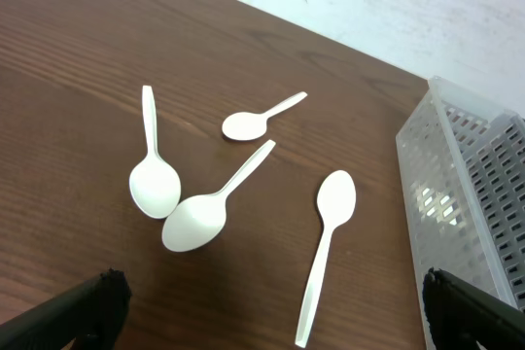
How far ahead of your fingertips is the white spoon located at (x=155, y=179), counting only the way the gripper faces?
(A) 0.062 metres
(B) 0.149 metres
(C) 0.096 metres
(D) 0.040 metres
B
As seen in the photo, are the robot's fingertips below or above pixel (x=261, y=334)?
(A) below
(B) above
B
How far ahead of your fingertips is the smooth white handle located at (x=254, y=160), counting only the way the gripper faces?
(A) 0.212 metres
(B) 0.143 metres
A
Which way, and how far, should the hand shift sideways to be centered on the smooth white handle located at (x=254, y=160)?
0.018 metres to the left
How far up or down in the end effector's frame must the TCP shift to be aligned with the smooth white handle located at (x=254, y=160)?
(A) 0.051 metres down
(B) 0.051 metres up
A
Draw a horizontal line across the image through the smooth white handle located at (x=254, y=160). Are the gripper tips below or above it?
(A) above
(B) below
B
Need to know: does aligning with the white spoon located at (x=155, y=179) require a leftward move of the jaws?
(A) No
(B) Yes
B
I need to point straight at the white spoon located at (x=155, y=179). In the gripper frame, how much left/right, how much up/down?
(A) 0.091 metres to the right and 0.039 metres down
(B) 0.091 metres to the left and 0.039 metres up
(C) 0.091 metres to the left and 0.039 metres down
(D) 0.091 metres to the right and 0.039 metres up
C
